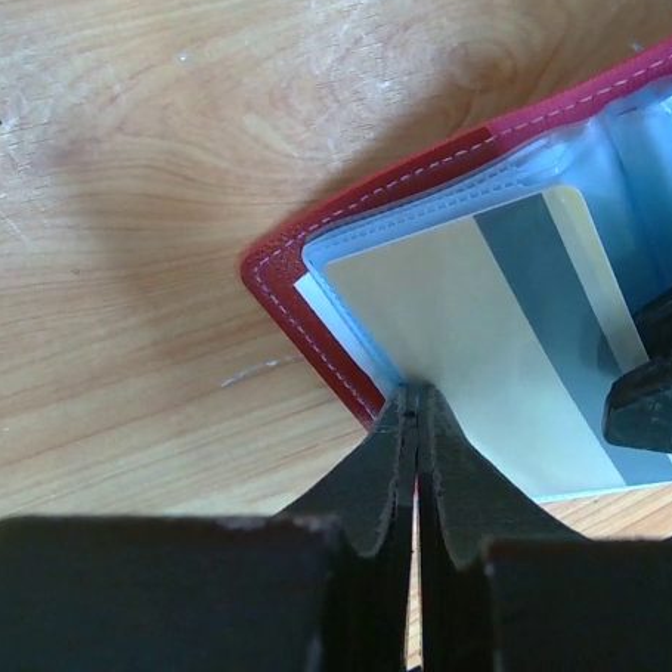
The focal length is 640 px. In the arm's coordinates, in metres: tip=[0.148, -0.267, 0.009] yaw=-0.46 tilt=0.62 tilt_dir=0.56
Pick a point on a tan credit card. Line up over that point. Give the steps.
Tan credit card: pixel (479, 333)
Where the gripper would land: (409, 390)
Error right in the picture ~ 0.006 m
Error up in the picture ~ 0.023 m
Picture right, in the arm's axes = (cos(yaw), sin(yaw)) = (cos(-0.46), sin(-0.46)) = (0.896, -0.444)
Picture up, in the arm's axes = (-sin(yaw), cos(yaw)) = (0.444, 0.896)
Move = error right * picture right + error up * picture up = 0.006 * (0.896, -0.444) + 0.023 * (0.444, 0.896) = (0.016, 0.018) m
New position = tip + move = (0.148, -0.267) + (0.016, 0.018) = (0.164, -0.249) m
Distance to move = sqrt(0.016**2 + 0.018**2) = 0.024 m
Lined up already (within 0.02 m)? 0.024 >= 0.02, so no
